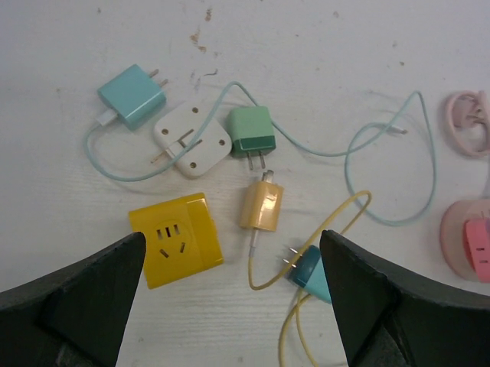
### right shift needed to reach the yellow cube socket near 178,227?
no

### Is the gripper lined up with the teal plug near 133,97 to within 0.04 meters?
no

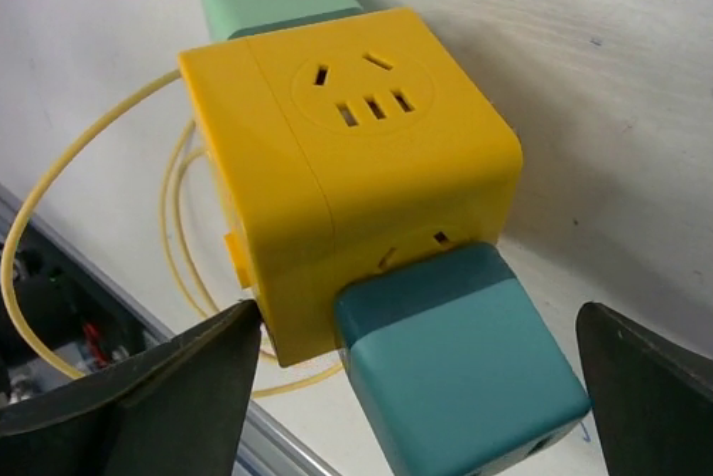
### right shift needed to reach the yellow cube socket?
no

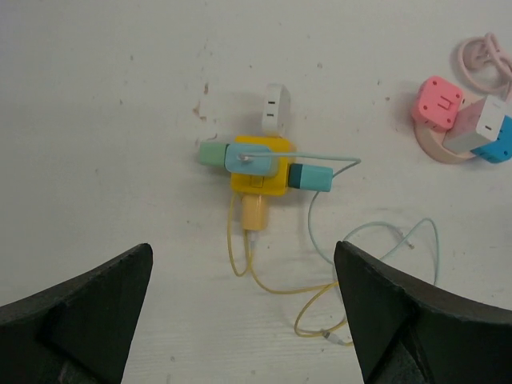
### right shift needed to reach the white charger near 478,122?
yes

